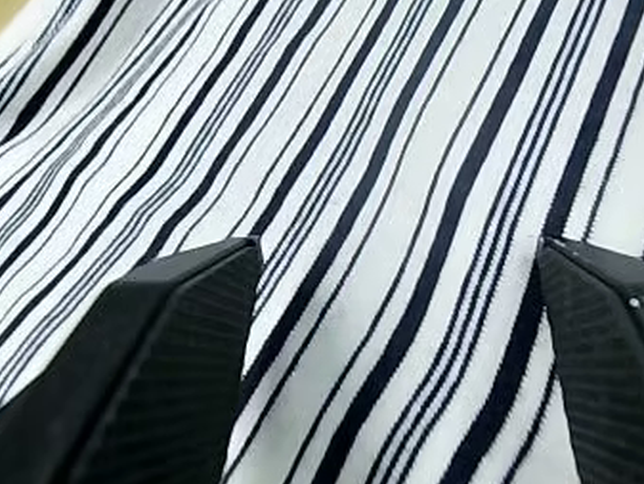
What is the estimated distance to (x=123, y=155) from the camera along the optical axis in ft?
0.572

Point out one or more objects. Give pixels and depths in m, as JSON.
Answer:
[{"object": "striped cloth", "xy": [526, 22], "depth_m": 0.136}]

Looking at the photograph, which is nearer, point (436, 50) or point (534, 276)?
point (534, 276)

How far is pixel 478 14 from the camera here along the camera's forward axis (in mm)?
143

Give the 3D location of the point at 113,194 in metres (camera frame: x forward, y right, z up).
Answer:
(0.169, -0.056, 0.013)

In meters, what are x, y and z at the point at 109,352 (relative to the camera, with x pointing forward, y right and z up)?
(0.065, -0.022, -0.012)

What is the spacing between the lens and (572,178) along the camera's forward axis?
0.363 ft

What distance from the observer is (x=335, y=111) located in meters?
0.149

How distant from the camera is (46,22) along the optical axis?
0.205 m

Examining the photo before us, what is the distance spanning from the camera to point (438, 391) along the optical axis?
0.104 metres

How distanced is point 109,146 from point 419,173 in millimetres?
97

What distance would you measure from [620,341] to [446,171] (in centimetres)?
6.9

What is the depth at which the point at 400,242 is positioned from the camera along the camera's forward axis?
122 millimetres

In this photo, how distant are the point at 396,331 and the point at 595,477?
0.048 m

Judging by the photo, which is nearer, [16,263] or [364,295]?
[364,295]

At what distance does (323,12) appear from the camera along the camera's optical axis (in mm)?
169

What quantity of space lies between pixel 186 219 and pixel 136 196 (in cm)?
2.0

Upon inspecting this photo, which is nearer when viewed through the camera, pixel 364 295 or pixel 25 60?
pixel 364 295
